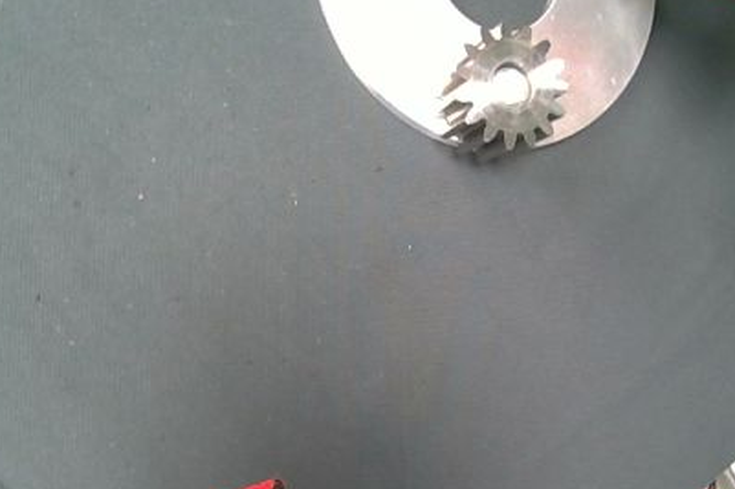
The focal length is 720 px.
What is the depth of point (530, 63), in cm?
24.4
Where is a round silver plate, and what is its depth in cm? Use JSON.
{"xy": [391, 17], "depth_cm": 25.1}
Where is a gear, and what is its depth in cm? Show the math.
Pixel: (501, 94)
Edges: (446, 89), (567, 89)
Apparent size = 567 − 446 = 121 px
Actual size ≈ 4.3 cm
Depth = focal length × actual size ÷ apparent size = 720 × 4.3 ÷ 121 = 25.6 cm
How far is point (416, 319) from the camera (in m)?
0.267
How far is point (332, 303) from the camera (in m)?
0.256
